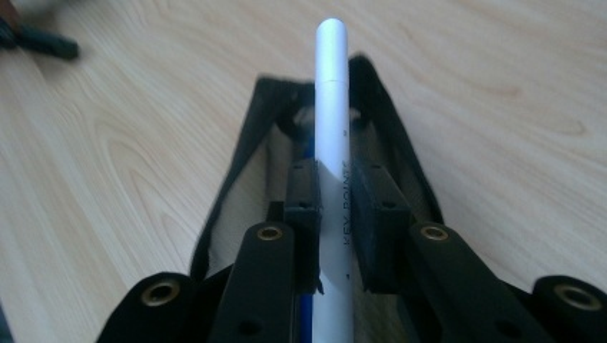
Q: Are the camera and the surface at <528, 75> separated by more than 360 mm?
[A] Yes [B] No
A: [B] No
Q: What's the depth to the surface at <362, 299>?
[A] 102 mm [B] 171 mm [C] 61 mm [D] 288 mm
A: [B] 171 mm
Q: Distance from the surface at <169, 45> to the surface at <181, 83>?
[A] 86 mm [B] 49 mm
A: [B] 49 mm
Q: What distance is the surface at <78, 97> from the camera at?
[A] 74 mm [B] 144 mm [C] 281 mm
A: [C] 281 mm
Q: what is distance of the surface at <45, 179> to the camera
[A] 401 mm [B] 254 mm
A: [B] 254 mm
